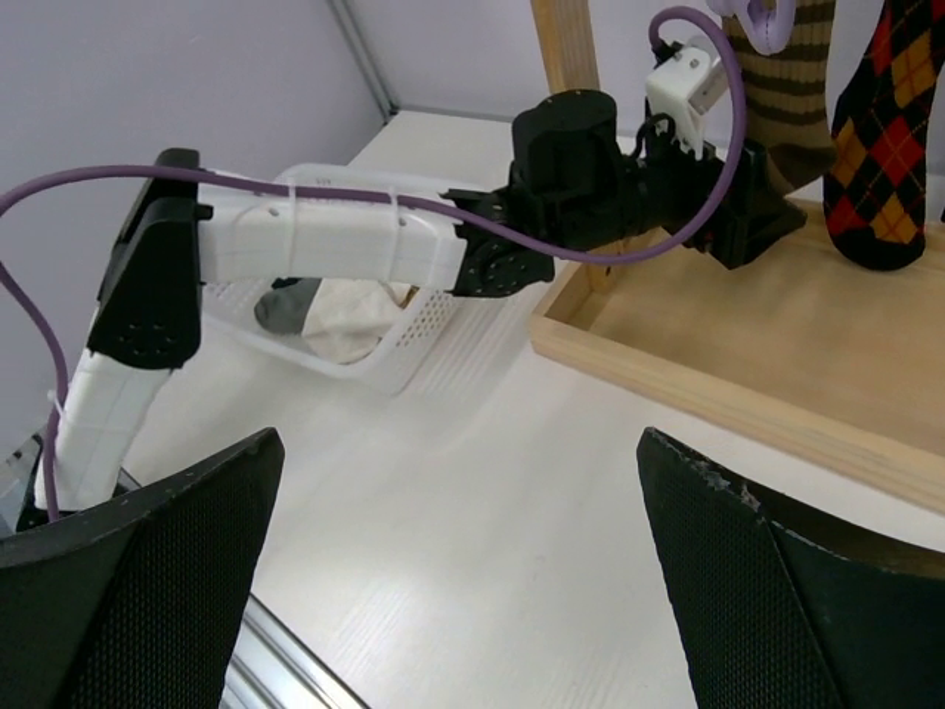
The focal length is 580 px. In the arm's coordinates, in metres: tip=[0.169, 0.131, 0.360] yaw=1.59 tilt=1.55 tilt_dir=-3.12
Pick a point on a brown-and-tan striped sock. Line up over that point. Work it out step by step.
Brown-and-tan striped sock: pixel (786, 84)
Where the gripper would land: (609, 683)
Gap right in the picture ≈ 0.186 m
Gap up in the picture ≈ 0.290 m
Picture right, in the arm's axes = (cos(yaw), sin(yaw)) = (cos(1.59), sin(1.59)) = (-0.019, 1.000)
Picture up, in the arm's axes = (-sin(yaw), cos(yaw)) = (-1.000, -0.019)
Move = gap right × picture right + gap up × picture up = 0.186 × (-0.019, 1.000) + 0.290 × (-1.000, -0.019) = (-0.294, 0.180) m
New position = tip + move = (0.169, 0.131) + (-0.294, 0.180) = (-0.125, 0.311) m
Distance to move = √((-0.294)² + 0.180²) = 0.345 m
Lined up to begin with (within 0.02 m)? 0.345 ≥ 0.02, so no
